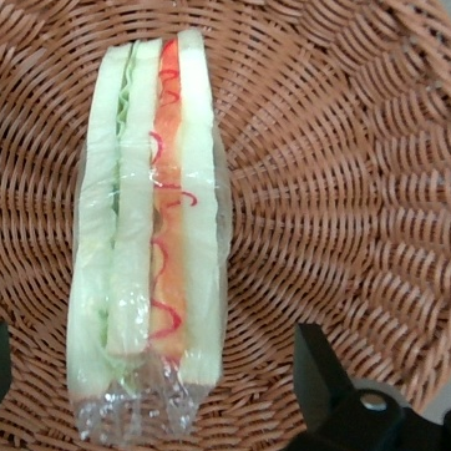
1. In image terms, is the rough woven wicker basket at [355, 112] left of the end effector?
no
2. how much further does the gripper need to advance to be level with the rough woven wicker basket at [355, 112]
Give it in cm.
About 9.2cm, forward only.
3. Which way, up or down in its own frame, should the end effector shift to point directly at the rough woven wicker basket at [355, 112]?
Move the gripper up.
